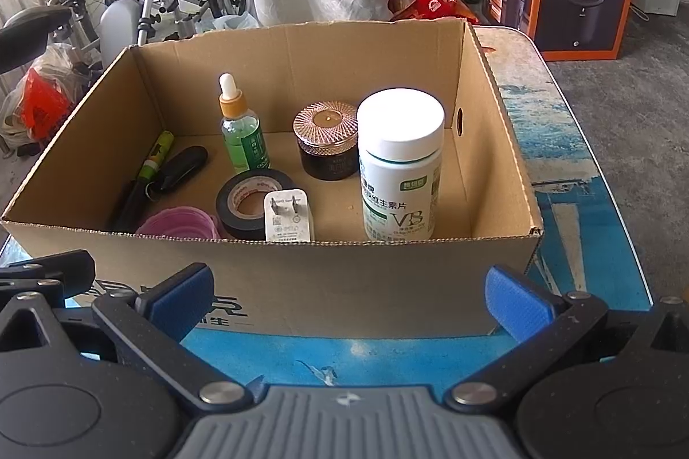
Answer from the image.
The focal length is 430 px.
> the dropper bottle located at [245, 141] broader than 7 cm
Reply YES or NO.
NO
> Measure the straight-line distance from the dropper bottle located at [245, 141] to the tape roll located at [245, 227].
7.3 cm
> Camera-wise, the cardboard box located at [347, 283] or the dropper bottle located at [245, 141], which is closer?
the cardboard box
> Camera-to-pink bowl located at [184, 222] range?
33.0 cm
